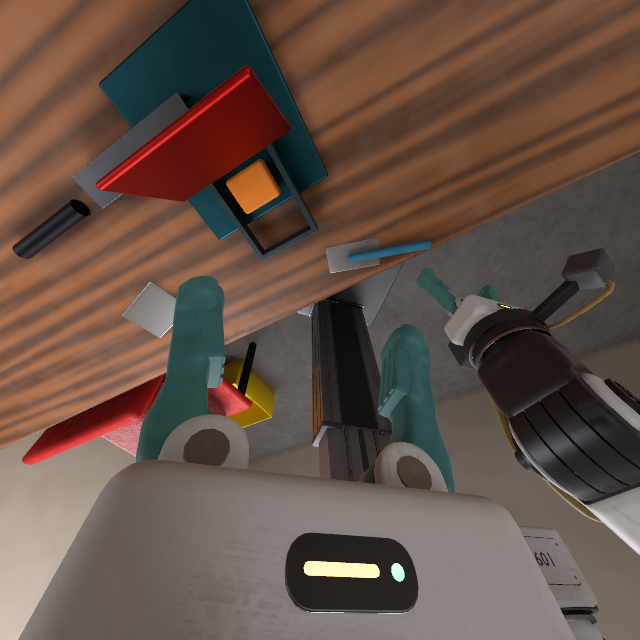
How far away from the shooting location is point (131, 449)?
4.090ft

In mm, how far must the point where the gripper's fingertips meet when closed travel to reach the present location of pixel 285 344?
1658

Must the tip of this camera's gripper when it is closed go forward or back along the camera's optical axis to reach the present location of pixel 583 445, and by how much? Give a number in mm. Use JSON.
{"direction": "forward", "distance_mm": 37}

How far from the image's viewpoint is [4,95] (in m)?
0.34

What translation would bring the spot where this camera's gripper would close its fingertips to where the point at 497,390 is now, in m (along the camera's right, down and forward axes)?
(0.143, 0.055, 0.091)

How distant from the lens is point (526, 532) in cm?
39.5

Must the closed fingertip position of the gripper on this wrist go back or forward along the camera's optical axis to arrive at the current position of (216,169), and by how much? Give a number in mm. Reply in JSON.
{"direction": "forward", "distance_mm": 198}

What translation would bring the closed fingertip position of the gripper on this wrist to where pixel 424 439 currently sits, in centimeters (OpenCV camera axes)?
(3.5, 3.5, -4.2)

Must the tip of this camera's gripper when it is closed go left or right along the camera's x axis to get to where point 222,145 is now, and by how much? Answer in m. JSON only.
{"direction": "left", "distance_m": 0.094}

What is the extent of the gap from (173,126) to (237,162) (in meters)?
0.12

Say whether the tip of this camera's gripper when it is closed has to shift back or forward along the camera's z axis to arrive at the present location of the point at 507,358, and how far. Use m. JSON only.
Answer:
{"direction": "forward", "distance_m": 0.094}

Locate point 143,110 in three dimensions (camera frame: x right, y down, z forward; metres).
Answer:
(-0.220, -0.261, 0.342)

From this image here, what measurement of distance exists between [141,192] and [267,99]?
158 millimetres

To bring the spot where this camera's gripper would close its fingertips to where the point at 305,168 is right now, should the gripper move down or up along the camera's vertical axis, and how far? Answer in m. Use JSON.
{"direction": "up", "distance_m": 0.213}

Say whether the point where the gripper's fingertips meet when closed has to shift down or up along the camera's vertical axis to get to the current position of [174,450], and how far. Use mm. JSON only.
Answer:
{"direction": "down", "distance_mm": 27}

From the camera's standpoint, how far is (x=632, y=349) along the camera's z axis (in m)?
1.77

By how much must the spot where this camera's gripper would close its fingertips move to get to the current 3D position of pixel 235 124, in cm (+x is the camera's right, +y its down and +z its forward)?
(-7.3, -18.1, 13.0)

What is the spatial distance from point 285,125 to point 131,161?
0.531 ft

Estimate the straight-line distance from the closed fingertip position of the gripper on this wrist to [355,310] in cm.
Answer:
114.8

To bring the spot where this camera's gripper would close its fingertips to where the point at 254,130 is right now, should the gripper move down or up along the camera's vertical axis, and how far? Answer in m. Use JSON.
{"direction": "up", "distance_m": 0.194}
